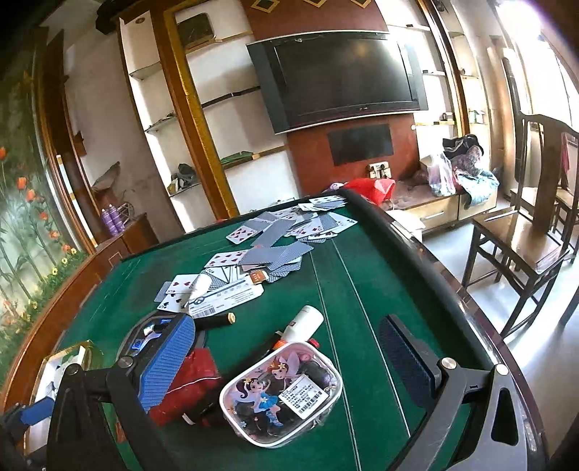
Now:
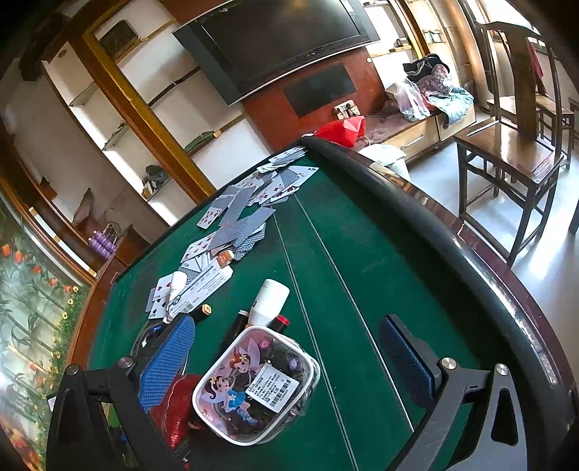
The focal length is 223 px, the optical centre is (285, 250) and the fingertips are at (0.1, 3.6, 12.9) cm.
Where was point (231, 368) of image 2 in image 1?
[268, 373]
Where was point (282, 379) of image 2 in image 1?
[314, 390]
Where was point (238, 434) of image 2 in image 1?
[258, 435]
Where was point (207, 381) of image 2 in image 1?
[240, 381]
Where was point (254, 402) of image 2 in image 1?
[284, 407]
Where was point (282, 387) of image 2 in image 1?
[313, 397]
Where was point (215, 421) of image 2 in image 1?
[240, 420]
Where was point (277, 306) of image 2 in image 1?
[311, 330]
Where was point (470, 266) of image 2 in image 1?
[470, 328]
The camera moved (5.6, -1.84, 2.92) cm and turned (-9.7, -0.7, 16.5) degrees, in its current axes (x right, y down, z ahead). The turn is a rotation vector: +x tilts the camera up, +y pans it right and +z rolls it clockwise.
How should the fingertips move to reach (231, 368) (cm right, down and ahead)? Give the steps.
Match in image 1: (268, 373)
Lens distortion: too large to triangulate
Estimated depth ≈ 15.4 cm
Right of the camera ≈ -4.3 cm
Down from the camera ≈ 9.3 cm
Offset = (right, down, depth) - fingertips = (-4.3, 9.3, 15.4) - (0.1, 3.6, 12.9) = (-4.4, 5.7, 2.5) cm
Between the fingers? no
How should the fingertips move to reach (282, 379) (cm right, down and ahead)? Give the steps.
Match in image 1: (314, 390)
Lens distortion: too large to triangulate
Estimated depth ≈ 14.2 cm
Right of the camera ≈ -0.3 cm
Down from the camera ≈ 9.3 cm
Offset = (right, down, depth) - fingertips = (-0.3, 9.3, 14.2) - (0.1, 3.6, 12.9) = (-0.4, 5.7, 1.3) cm
Between the fingers? no
